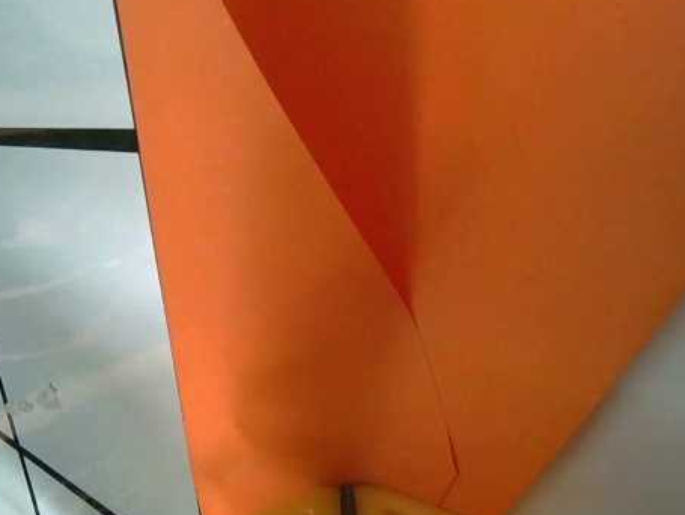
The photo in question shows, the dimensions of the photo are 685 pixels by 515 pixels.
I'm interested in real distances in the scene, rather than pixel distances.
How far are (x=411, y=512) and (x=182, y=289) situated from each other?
0.162 feet

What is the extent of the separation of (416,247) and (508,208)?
0.040 feet

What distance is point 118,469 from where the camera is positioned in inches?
5.70

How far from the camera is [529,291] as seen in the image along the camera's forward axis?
0.212 feet

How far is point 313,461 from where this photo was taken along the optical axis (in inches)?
3.48

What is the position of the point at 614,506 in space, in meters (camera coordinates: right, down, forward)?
(0.030, 0.028, 0.064)

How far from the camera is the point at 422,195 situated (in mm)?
69

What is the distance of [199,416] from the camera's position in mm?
103

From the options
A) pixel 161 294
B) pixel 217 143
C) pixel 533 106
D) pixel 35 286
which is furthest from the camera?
pixel 35 286

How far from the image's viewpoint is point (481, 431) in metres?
0.07

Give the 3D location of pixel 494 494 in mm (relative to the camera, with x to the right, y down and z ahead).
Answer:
(19, 30, 74)

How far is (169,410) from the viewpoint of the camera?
12.0cm

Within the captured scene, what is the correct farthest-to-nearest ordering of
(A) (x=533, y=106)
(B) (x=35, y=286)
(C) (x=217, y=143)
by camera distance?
(B) (x=35, y=286) → (C) (x=217, y=143) → (A) (x=533, y=106)

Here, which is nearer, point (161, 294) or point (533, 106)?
point (533, 106)

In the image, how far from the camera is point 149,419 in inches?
4.98

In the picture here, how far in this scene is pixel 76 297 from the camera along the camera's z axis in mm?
133

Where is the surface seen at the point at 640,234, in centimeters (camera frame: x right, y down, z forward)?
(2.8, -0.2, 5.7)

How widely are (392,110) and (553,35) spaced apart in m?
0.02

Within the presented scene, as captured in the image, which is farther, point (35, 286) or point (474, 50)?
point (35, 286)

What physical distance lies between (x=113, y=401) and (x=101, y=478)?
0.03m

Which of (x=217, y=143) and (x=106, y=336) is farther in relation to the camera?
(x=106, y=336)
